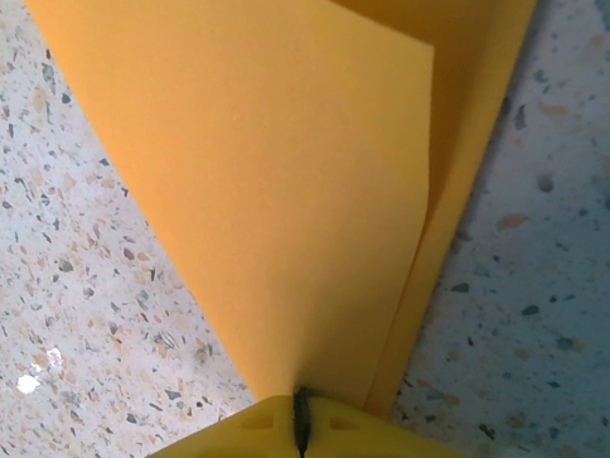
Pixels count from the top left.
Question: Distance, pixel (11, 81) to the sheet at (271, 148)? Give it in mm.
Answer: 62

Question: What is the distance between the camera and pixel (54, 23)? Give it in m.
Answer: 0.091

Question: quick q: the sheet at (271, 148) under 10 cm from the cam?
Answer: yes

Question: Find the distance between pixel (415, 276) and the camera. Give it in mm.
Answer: 75

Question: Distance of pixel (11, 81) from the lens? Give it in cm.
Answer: 10.1

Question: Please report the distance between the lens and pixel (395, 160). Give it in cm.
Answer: 7.1

